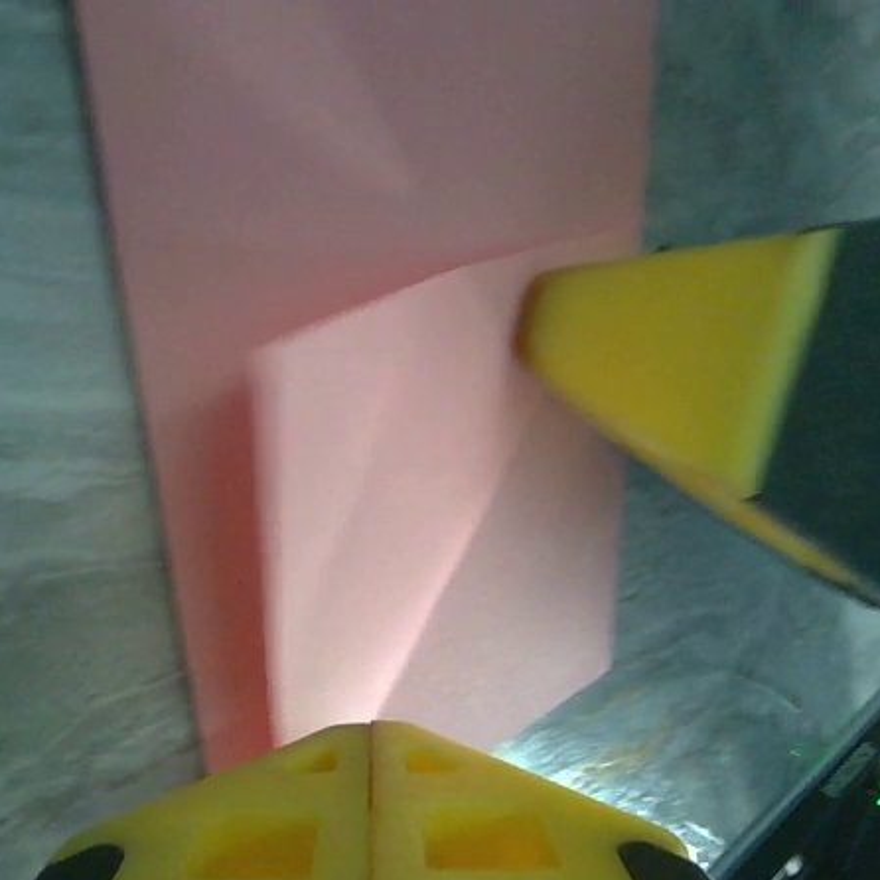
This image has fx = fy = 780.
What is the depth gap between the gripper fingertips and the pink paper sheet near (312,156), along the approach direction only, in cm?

3.3

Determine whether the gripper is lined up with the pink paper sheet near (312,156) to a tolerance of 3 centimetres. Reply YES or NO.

NO

